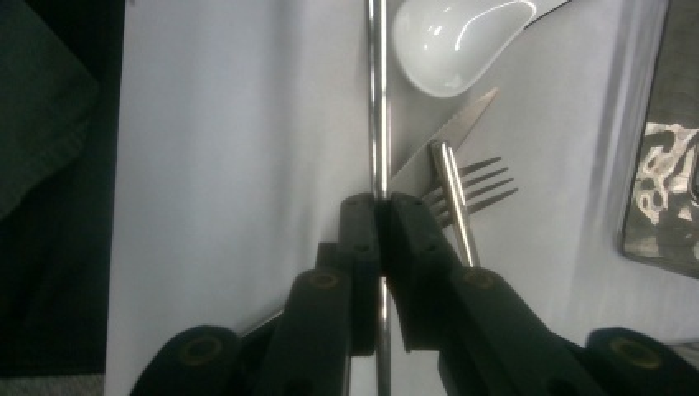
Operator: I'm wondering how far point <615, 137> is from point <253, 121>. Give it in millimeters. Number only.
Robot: 184
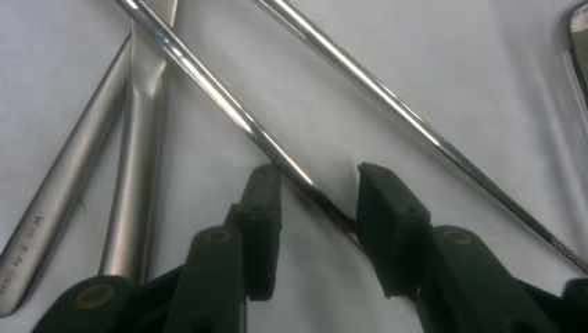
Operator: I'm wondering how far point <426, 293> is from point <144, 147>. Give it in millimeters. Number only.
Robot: 91
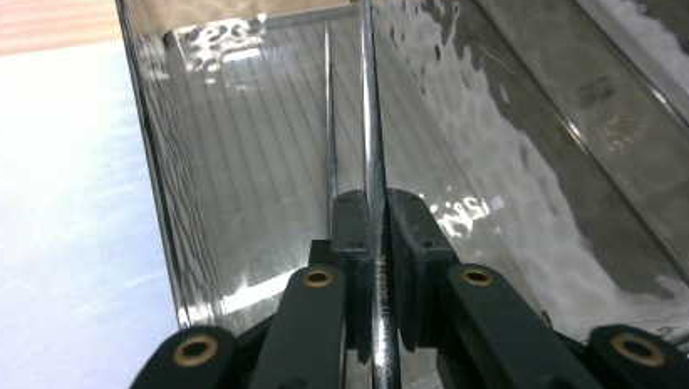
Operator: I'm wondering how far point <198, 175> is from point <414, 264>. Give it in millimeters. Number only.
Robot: 154
